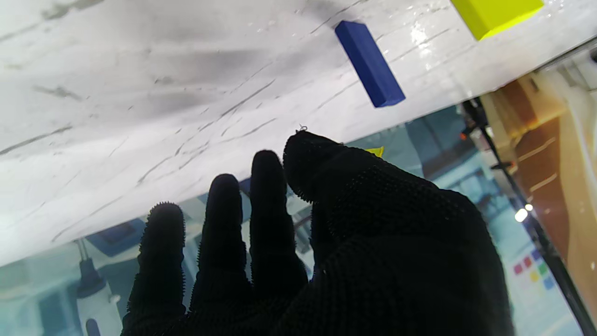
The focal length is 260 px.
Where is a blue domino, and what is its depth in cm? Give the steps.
Pixel: (370, 64)
Endpoints: (346, 20), (391, 105)
Size in the image = √((391 − 346)² + (105 − 20)²) = 96 px
Real size ≈ 4.4 cm
Depth = focal length × real size / size in the image = 260 × 4.4 / 96 = 11.9 cm
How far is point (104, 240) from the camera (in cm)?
44.8
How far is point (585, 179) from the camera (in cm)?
110.2
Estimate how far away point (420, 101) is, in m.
0.346
